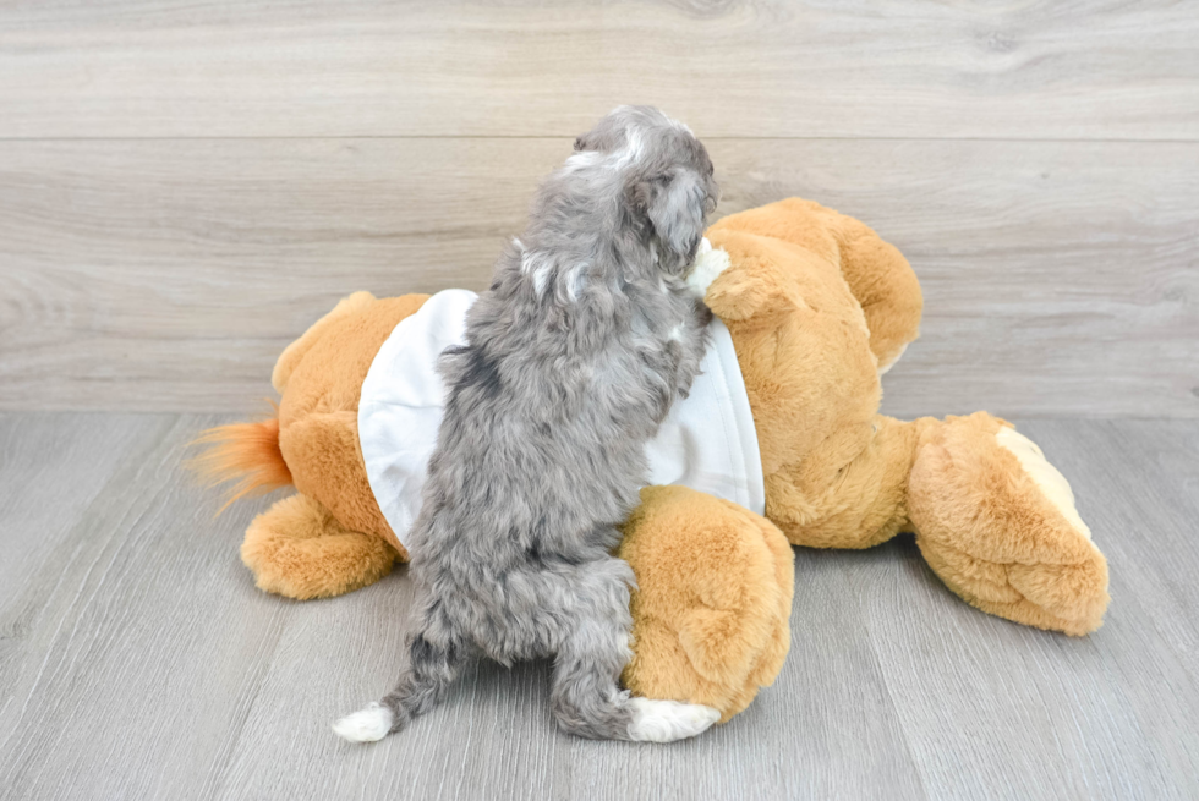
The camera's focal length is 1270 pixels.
> Would you mind estimating how wide the plush teddy bear is?
[A] 0.158m [B] 0.282m
[B]
> Need to know how long the white fabric is before moving on.
[A] 0.133m [B] 0.236m
[B]
> Find the true width of the gray curly puppy.
[A] 0.052m [B] 0.107m
[B]
> What's the depth to the gray curly puppy?
[A] 0.672m [B] 1.302m
[A]
